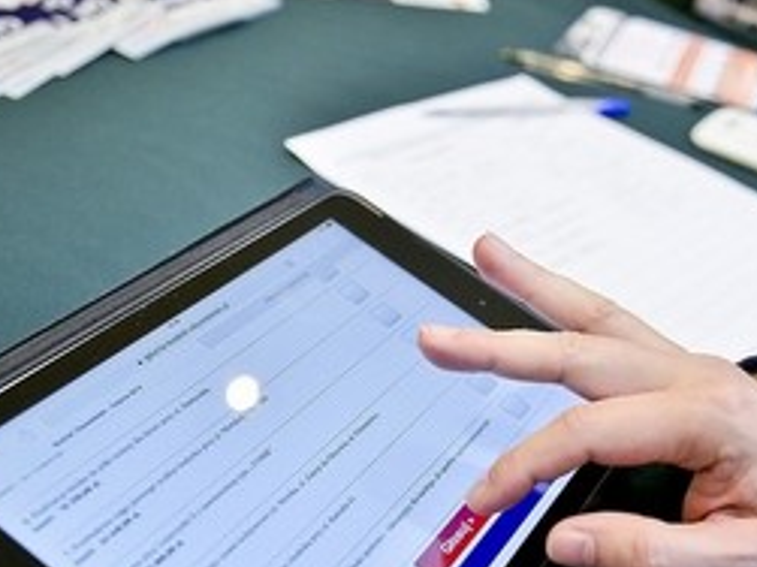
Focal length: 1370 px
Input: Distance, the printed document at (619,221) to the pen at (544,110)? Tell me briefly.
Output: Just about 11 centimeters.
